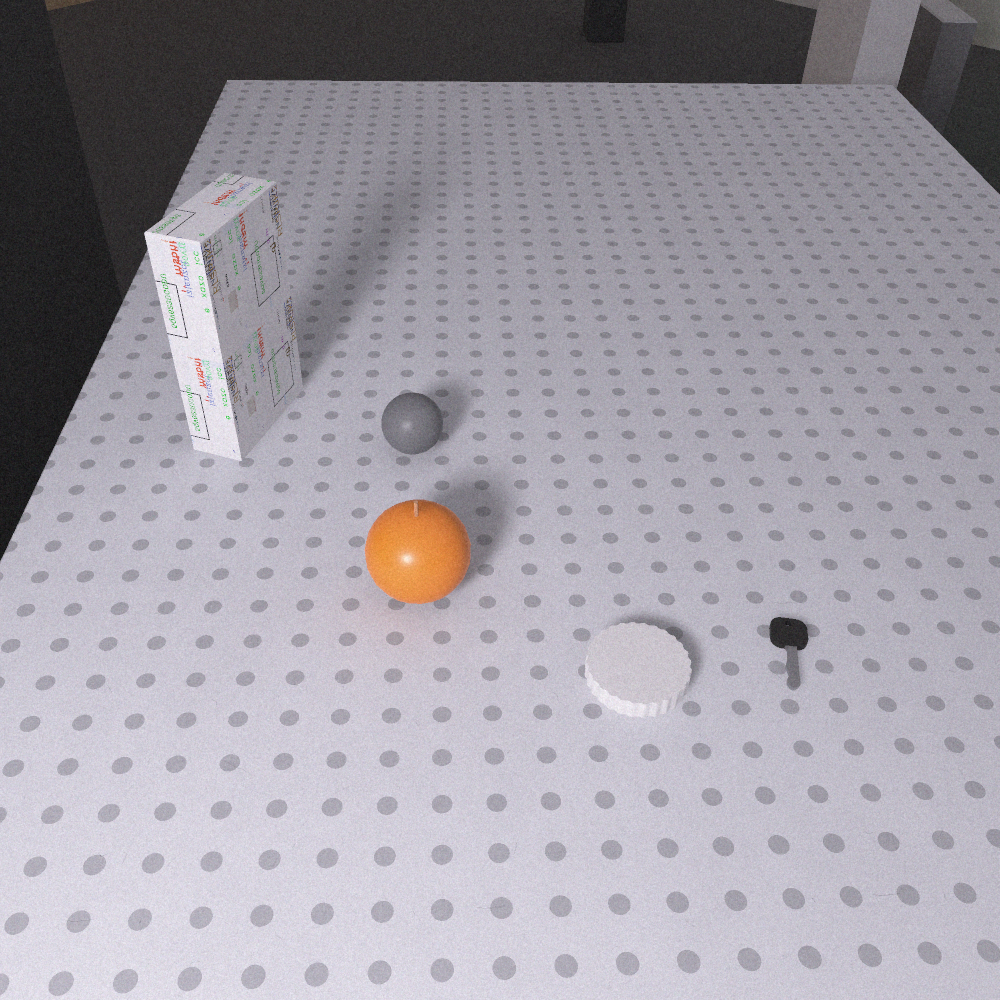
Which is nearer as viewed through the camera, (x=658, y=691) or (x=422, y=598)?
(x=658, y=691)

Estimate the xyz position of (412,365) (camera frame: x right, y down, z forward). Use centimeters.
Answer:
(-6.9, -10.6, 78.3)

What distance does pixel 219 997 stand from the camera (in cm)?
42.1

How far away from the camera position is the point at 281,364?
0.71 meters

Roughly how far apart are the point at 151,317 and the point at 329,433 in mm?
227

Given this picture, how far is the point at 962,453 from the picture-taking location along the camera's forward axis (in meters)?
0.71

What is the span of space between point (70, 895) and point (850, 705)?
403 mm

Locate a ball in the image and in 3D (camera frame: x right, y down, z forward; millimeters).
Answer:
(412,423), at (-59, -51, 669)

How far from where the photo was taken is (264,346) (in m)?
0.68

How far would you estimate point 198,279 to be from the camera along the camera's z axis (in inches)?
23.53

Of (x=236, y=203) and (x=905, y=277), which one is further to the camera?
(x=905, y=277)

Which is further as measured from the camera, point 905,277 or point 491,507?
point 905,277

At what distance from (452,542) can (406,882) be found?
185 millimetres

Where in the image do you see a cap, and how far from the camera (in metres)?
(637,669), 0.543 metres

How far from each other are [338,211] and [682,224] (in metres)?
0.34

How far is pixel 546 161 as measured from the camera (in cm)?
108.8

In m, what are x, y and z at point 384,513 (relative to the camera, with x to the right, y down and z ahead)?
(-0.067, 0.008, 0.576)

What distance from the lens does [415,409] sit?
2.200ft

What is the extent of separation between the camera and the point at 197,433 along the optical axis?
68.5cm
